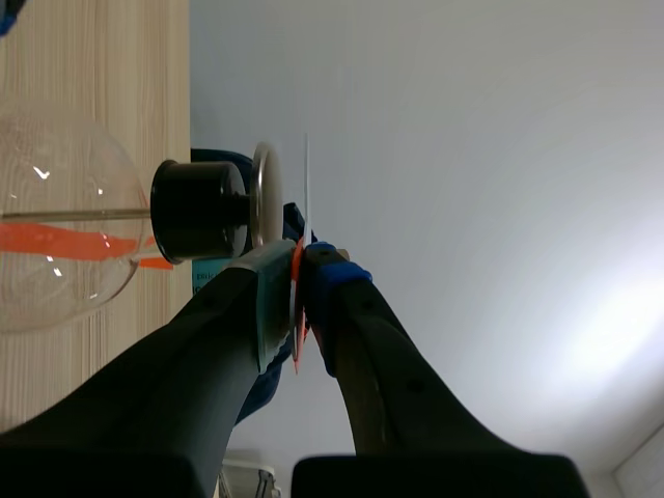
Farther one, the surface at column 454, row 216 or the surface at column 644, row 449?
the surface at column 644, row 449
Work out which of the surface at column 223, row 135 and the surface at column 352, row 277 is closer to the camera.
the surface at column 352, row 277
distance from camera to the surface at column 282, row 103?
841 mm
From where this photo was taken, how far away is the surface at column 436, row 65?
806 mm
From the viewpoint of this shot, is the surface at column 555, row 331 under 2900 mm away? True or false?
true
